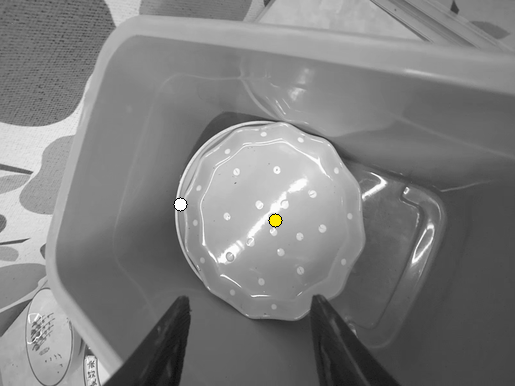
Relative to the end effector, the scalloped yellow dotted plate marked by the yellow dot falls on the right.
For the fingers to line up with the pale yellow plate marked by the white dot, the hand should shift 7.7 cm to the left.
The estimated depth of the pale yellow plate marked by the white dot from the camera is 24.9 cm.
